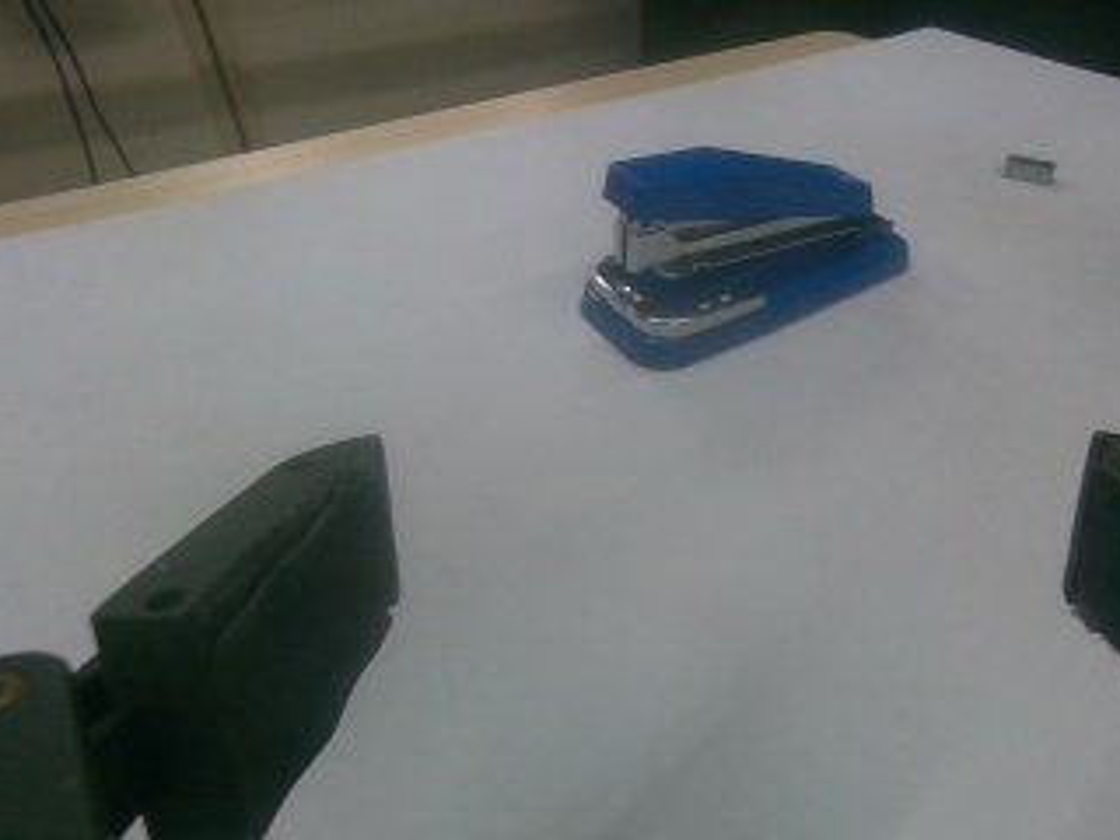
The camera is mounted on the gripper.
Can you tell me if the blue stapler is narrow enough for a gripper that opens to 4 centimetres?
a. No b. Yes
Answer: a
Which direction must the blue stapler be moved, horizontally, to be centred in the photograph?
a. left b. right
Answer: a
